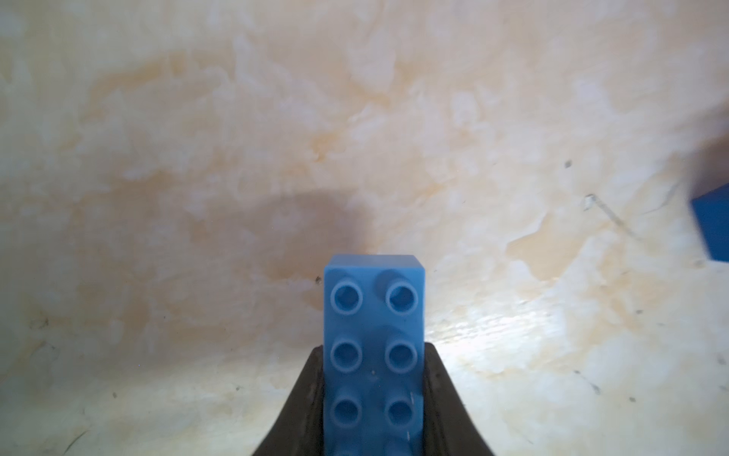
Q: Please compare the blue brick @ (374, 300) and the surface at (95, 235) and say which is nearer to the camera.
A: the blue brick @ (374, 300)
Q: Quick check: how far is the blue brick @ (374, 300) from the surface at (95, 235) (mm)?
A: 148 mm
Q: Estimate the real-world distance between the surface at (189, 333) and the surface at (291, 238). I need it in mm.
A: 69 mm
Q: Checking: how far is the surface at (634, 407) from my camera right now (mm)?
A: 132 mm
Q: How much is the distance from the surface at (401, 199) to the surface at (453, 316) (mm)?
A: 62 mm
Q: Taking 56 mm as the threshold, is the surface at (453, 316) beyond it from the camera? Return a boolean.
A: true
